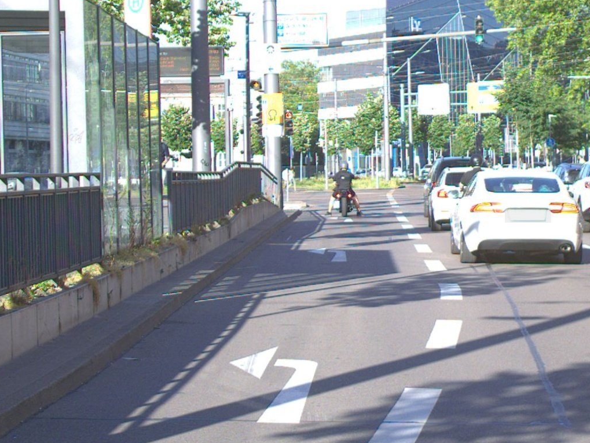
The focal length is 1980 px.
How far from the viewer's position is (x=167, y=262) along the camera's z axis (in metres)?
22.6

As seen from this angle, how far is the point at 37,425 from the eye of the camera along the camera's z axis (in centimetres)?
1152

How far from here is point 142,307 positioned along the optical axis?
19.0 meters

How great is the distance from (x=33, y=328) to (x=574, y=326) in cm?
662

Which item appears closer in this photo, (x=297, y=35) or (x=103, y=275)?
(x=103, y=275)

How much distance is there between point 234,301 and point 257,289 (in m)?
2.15

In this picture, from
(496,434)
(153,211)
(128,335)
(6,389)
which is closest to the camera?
(496,434)

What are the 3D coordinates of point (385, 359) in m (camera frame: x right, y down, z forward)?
(0.72, 1.08, 15.65)

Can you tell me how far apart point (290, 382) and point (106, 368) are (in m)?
1.29

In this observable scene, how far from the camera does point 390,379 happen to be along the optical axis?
14.2m

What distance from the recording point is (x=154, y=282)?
21.3m

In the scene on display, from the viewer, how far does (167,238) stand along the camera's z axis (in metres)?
23.5

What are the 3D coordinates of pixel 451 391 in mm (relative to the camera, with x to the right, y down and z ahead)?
(1067, 1147, 13502)

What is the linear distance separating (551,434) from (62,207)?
6001 millimetres

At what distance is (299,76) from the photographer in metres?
60.9

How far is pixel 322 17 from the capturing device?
66.0 metres

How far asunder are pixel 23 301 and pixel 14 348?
1.12 meters

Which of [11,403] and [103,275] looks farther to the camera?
[103,275]

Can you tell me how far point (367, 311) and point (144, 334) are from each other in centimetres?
458

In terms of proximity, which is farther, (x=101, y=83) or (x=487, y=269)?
(x=487, y=269)

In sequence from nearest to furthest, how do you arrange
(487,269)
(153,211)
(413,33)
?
1. (153,211)
2. (487,269)
3. (413,33)

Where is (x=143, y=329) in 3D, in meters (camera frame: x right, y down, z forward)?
(-1.28, 0.90, 16.75)

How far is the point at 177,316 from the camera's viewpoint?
1895 centimetres
